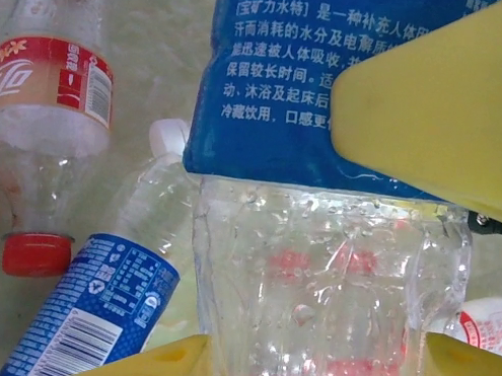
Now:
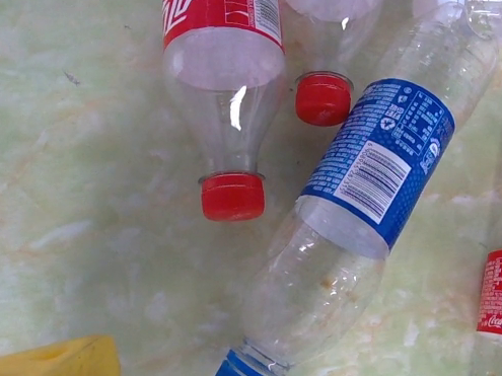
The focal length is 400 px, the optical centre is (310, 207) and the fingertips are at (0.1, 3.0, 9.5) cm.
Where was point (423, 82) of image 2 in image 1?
[140, 236]
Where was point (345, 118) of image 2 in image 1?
[63, 271]
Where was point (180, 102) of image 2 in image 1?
out of view
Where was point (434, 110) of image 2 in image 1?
[149, 265]
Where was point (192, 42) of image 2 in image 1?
out of view
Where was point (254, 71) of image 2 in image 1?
out of view
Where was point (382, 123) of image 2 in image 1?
[91, 286]
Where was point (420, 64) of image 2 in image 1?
[138, 217]
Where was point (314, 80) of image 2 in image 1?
[24, 240]
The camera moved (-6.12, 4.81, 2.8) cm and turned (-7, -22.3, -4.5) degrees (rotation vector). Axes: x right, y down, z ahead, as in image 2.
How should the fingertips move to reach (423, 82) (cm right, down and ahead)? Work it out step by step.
In image 1: (140, 236)
Lens distortion: small
With the camera's turn undone = (140, 236) rotated by (7, 22.3, 4.5) degrees = (305, 180)
Shift in x = 305 - 423 = -118 px
Pixels from centre = 305 - 310 = -5 px
Depth = (focal length × move right - pixels from centre × move ahead) / shift = (400 × (-6.12) - (-5) × 2.8) / (-118) = (-2448 - (-14)) / (-118) = -2434 / (-118) = 20.6 cm
Right of the camera = (x - centre x) × depth / focal length = (423 - 310) × 20.6 / 400 = 5.8 cm
Down from the camera = (y - centre y) × depth / focal length = (82 - 207) × 20.6 / 400 = -6.4 cm
Offset = (right, down, depth) - fingertips = (5.8, -6.4, 20.6) - (0.1, 3.0, 9.5) = (5.7, -9.4, 11.1) cm
If I closed now, would that point be between the fingertips? no
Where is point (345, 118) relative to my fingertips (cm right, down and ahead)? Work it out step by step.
In image 1: (63, 271)
Lens distortion: small
With the camera's turn undone = (63, 271) rotated by (7, 22.3, 4.5) degrees = (243, 205)
Shift in x = 243 - 345 = -102 px
Pixels from centre = 243 - 310 = -67 px
Depth = (focal length × move right - pixels from centre × move ahead) / shift = (400 × (-6.12) - (-67) × 2.8) / (-102) = (-2448 - (-187.6)) / (-102) = -2260.4 / (-102) = 22.2 cm
Right of the camera = (x - centre x) × depth / focal length = (345 - 310) × 22.2 / 400 = 1.9 cm
Down from the camera = (y - centre y) × depth / focal length = (118 - 207) × 22.2 / 400 = -4.9 cm
Offset = (right, down, depth) - fingertips = (1.9, -4.9, 22.2) - (0.1, 3.0, 9.5) = (1.8, -7.9, 12.7) cm
If I closed now, would that point be between the fingertips? no
